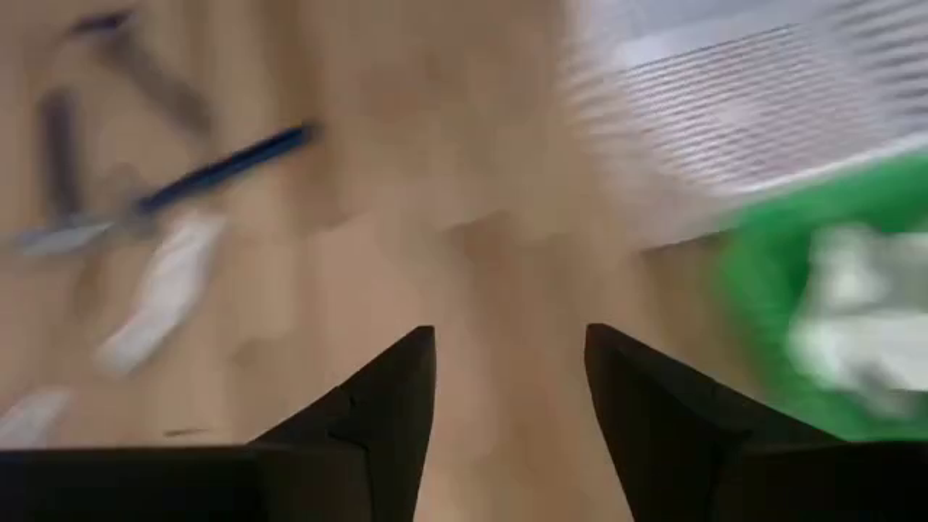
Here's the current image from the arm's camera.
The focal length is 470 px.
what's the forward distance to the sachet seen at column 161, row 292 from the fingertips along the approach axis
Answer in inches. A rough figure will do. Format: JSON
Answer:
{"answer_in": 5}
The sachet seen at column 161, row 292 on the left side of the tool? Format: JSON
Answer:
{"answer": true}
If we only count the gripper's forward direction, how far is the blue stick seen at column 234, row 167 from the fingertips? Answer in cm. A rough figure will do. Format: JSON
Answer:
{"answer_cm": 18}
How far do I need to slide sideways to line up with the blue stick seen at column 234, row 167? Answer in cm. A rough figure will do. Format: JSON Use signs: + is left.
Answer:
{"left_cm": 15}
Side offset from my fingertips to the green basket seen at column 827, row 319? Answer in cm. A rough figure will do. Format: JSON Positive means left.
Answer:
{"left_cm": -15}
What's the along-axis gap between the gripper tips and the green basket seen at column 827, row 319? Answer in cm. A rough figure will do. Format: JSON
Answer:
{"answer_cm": 10}
